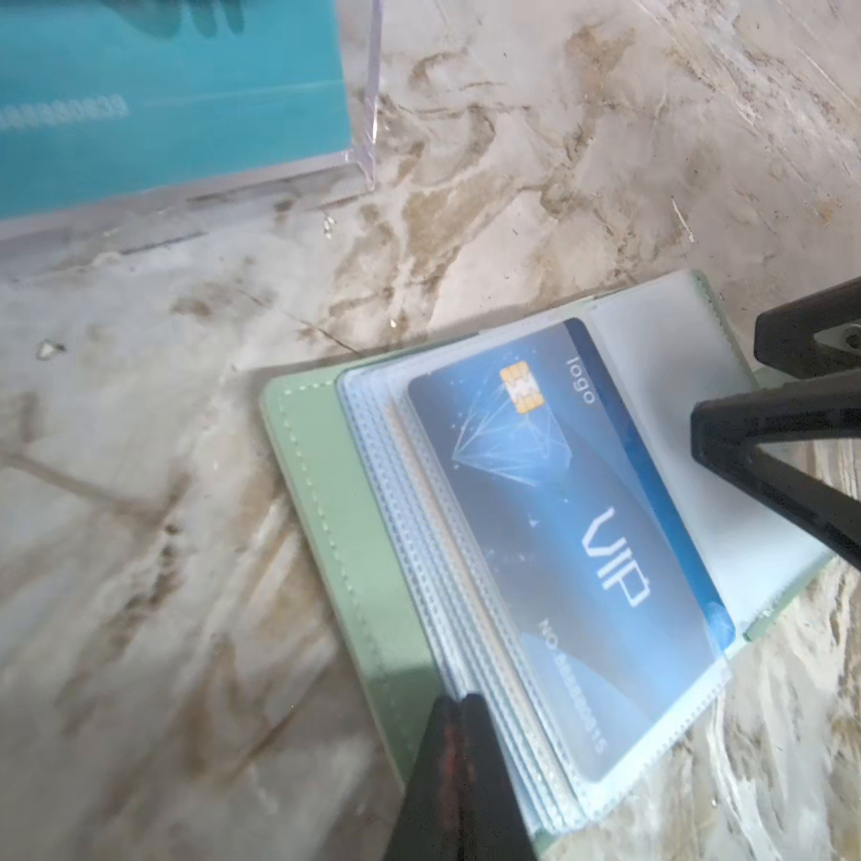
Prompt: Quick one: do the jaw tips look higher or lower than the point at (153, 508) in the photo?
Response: lower

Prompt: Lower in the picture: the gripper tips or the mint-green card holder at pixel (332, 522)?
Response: the gripper tips

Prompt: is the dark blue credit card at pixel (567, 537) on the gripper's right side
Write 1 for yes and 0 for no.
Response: 1

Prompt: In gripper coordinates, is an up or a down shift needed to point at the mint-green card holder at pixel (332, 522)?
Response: up

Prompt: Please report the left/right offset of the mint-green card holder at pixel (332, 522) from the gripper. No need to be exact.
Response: left: 2 centimetres

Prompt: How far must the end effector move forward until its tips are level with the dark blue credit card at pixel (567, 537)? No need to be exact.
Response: about 3 centimetres

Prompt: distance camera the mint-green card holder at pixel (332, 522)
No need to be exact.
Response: about 9 centimetres

